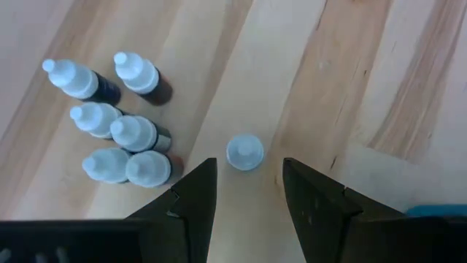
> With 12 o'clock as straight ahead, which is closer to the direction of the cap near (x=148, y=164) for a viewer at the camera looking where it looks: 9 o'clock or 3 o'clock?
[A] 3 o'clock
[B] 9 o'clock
B
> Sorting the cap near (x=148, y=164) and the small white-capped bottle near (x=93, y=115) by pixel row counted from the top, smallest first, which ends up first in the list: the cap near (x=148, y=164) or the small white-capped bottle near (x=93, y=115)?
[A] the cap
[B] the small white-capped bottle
B
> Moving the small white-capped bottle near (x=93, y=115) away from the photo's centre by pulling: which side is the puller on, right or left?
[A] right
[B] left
B
